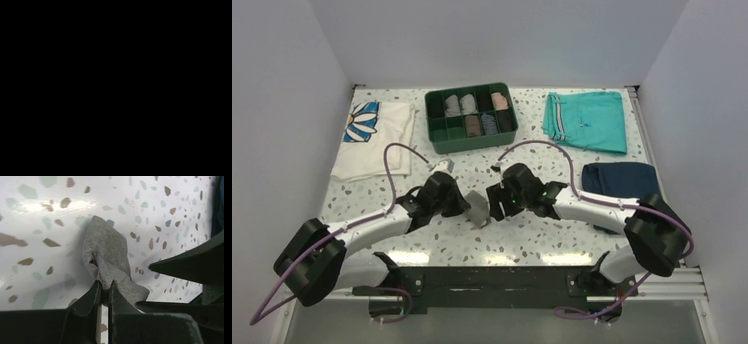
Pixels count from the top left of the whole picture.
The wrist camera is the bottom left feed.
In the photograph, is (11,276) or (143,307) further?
(143,307)

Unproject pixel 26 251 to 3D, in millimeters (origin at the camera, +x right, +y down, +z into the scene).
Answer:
(-89, -10, 137)

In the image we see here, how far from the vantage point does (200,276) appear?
0.601 feet

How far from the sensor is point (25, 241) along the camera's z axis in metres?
0.14

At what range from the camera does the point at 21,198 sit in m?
0.13

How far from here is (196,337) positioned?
0.03 metres

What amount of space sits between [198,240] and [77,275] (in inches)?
12.46

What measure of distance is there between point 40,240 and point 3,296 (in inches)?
2.56

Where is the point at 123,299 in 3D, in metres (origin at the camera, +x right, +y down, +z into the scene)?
(0.006, 0.026, 0.093)

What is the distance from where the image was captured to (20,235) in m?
0.13

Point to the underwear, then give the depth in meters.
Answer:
[106, 254], 0.173 meters

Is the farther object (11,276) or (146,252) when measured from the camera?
(146,252)

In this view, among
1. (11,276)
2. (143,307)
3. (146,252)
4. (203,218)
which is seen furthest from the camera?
(203,218)

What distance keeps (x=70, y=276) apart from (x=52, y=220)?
67 millimetres

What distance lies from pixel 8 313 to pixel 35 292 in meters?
0.13

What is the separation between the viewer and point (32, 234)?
0.452ft

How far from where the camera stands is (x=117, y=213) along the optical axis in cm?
19.1

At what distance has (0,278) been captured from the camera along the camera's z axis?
0.13 meters
